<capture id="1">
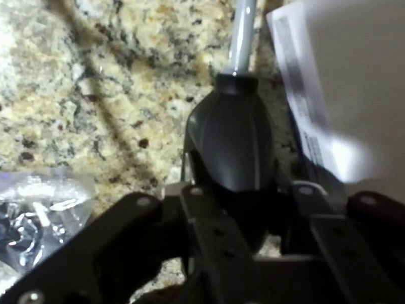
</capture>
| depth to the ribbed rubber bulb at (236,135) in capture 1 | 14 cm |
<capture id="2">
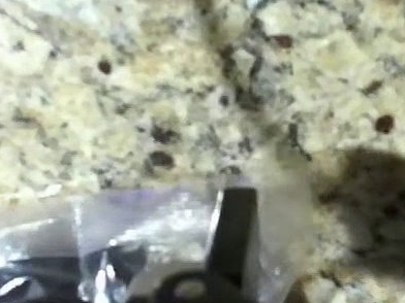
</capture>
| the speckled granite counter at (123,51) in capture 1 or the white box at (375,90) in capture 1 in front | the white box |
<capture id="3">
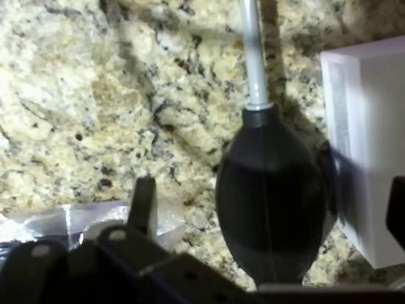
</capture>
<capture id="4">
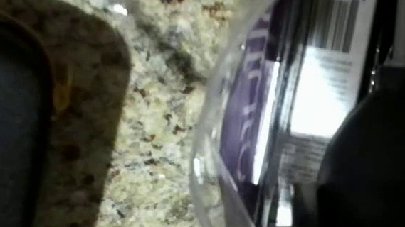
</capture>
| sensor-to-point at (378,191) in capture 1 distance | 15 cm |
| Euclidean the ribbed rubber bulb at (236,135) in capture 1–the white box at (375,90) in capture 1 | 5 cm |
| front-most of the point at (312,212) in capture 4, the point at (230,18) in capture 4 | the point at (312,212) in capture 4 |
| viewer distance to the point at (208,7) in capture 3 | 21 cm |
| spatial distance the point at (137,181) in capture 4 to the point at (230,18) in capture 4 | 9 cm |
